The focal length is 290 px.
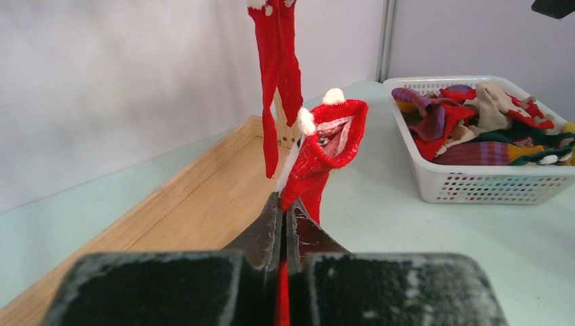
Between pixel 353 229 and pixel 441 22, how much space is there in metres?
0.632

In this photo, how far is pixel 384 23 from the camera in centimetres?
87.0

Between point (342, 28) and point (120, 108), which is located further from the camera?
point (342, 28)

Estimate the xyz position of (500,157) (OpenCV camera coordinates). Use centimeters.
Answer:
(32.3, -0.9, 44.2)

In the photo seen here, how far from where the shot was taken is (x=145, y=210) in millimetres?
471

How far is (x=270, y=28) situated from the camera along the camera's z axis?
0.277 meters

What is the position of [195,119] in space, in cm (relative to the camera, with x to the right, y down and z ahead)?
(-21.9, -10.5, 68.4)

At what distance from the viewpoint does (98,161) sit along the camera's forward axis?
0.606 metres

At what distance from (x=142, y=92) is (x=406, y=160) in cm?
55.6

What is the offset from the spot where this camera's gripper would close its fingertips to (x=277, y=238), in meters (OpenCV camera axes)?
(-0.002, 0.005, -0.058)

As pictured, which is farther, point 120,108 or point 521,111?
point 120,108

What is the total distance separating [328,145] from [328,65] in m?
0.769

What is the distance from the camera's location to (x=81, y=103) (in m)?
0.540

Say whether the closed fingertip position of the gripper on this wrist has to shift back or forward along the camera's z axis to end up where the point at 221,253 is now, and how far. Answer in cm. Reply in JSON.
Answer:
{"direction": "back", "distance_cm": 11.5}

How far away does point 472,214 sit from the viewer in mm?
466

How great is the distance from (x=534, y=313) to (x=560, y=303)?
0.037 m

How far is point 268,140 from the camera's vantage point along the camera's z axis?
334 mm

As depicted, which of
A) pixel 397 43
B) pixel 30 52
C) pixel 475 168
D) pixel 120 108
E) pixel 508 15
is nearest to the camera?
pixel 475 168

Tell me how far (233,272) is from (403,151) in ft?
2.094

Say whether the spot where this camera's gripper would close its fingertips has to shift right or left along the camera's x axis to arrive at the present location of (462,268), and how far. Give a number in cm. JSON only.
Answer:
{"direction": "right", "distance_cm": 2.1}

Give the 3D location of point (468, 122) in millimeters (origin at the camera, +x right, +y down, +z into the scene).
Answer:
(314, -72, 505)

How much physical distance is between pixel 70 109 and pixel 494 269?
0.737m

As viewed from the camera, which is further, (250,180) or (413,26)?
(413,26)

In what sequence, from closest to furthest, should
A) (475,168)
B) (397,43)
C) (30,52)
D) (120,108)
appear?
(475,168) → (30,52) → (120,108) → (397,43)

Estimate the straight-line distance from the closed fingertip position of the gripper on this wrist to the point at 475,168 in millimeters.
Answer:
360

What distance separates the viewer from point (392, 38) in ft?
2.928

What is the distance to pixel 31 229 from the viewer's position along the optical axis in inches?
20.15
